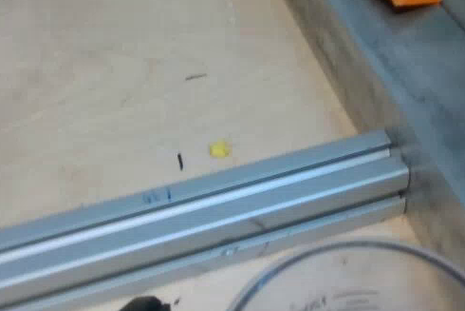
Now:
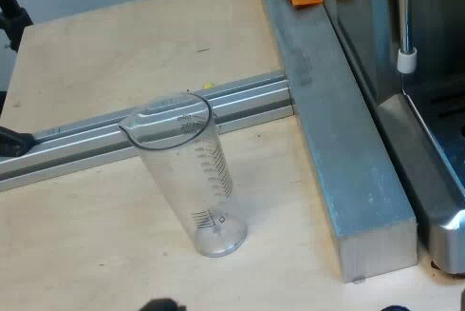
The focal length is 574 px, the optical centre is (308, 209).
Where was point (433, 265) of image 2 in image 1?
out of view
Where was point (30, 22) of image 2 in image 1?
out of view
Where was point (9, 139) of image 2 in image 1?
out of view
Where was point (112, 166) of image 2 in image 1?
out of view
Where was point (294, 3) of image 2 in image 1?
[396, 2]
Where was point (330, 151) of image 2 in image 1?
out of view
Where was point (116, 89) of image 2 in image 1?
[34, 150]
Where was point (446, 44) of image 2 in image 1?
out of view
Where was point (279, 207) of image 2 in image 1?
out of view
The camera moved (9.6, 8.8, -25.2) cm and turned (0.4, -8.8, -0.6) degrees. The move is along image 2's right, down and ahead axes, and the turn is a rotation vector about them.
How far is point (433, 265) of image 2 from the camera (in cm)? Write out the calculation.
Same point in image 1: out of view, so can't triangulate
Estimated depth ~ 38.4 cm
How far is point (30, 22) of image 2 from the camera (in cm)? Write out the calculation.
Same point in image 1: out of view, so can't triangulate
Estimated depth ~ 87.5 cm
